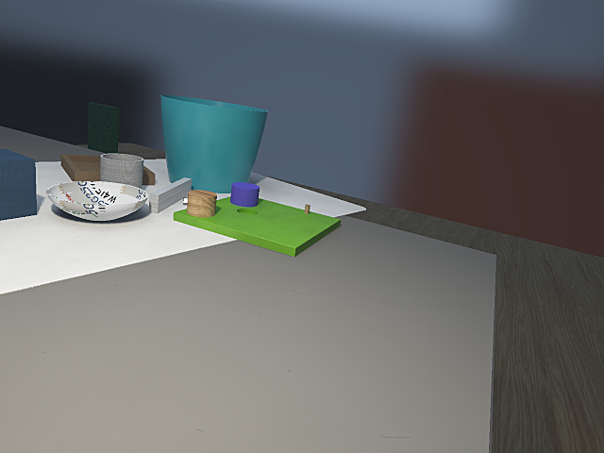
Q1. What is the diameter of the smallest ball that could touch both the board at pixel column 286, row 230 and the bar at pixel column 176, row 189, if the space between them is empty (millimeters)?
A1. 29 millimetres

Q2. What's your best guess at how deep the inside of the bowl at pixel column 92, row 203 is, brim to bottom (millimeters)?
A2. 25 millimetres

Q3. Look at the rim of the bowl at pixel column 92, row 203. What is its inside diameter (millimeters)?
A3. 101 millimetres

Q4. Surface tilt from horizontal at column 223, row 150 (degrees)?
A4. 81°

